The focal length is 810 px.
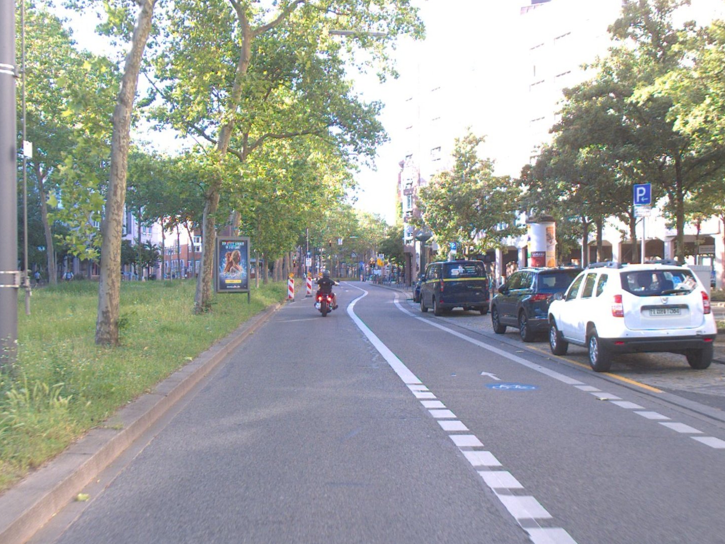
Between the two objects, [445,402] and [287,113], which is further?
[287,113]

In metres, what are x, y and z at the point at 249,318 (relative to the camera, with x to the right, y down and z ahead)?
(-3.26, 1.28, 23.22)

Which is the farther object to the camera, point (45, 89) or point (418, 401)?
point (45, 89)

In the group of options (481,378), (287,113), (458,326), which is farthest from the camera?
(287,113)

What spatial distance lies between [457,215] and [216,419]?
1543 inches

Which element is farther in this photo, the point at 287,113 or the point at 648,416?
the point at 287,113

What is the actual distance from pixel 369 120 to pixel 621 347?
856 inches

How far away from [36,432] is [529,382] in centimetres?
723

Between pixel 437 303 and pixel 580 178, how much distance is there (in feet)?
22.2

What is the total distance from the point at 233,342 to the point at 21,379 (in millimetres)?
8167

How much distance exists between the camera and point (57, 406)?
6.75 meters

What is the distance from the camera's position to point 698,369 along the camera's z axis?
1263cm

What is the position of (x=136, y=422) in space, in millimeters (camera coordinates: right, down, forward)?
(-2069, 1315, 7362)

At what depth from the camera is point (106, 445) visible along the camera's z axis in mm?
6406

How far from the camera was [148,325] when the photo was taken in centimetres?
1699

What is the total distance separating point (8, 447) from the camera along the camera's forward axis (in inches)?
222

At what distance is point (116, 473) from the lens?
19.9 ft

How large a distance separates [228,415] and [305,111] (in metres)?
23.6

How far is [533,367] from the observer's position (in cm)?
1321

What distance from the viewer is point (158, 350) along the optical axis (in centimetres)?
1243

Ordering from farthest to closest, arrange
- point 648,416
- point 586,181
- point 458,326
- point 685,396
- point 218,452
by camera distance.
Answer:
point 586,181 > point 458,326 > point 685,396 > point 648,416 > point 218,452

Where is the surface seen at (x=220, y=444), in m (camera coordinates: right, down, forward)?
(-1.26, 1.45, 7.13)

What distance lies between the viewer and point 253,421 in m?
8.26
